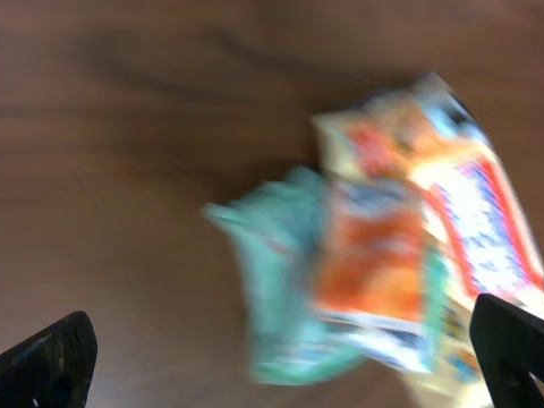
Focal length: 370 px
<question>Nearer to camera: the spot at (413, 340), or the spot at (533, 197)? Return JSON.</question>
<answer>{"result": "spot at (413, 340)"}</answer>
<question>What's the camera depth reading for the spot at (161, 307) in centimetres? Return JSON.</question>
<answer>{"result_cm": 21.0}</answer>
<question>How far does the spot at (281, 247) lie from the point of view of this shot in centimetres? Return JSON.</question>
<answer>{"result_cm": 20.4}</answer>
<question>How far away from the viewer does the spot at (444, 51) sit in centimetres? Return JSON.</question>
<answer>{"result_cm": 28.9}</answer>
